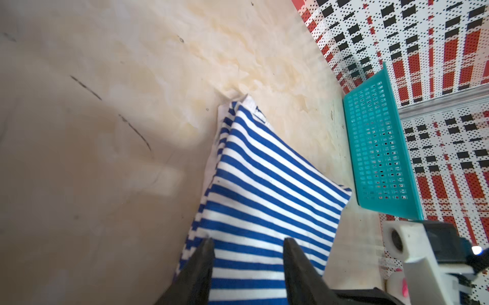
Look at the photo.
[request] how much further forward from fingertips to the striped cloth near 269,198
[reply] 2.0 in
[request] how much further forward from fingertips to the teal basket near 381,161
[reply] 10.3 in
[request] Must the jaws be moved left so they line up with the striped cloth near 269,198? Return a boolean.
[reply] False
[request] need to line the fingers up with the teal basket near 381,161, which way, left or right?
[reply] Right
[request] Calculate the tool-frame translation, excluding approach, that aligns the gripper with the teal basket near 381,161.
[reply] Right by 11.6 in, down by 3.9 in
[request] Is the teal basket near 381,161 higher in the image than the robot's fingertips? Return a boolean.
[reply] True
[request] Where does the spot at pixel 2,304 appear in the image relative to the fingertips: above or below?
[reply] Below
